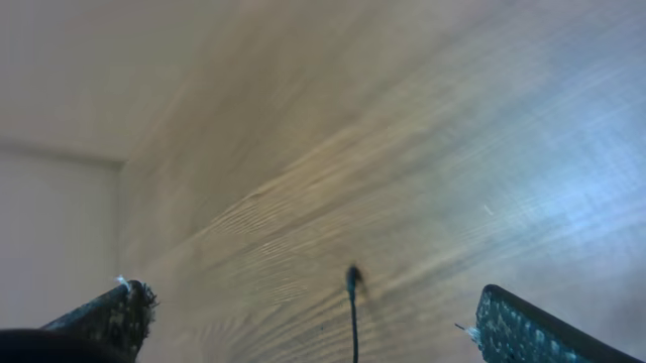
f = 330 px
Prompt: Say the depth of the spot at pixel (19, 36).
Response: 59.2cm.

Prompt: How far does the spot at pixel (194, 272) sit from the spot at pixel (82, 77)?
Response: 49.3cm.

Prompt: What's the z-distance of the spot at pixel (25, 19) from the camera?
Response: 56.5cm.

